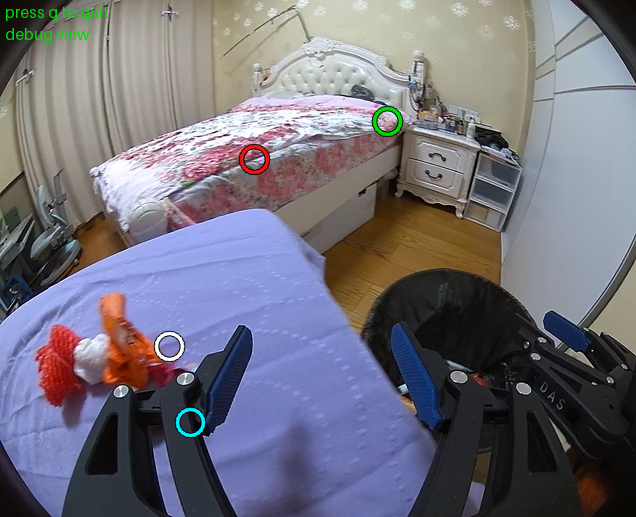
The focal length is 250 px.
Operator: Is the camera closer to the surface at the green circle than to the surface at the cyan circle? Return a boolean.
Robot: false
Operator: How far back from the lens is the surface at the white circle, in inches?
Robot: Looks like 6.7 inches.
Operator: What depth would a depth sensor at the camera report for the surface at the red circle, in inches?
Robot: 25.0 inches.
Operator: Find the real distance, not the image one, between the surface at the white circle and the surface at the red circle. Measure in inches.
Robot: Estimated: 23.6 inches.
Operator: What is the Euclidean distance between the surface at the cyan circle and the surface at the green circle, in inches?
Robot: Somewhere around 59.0 inches.
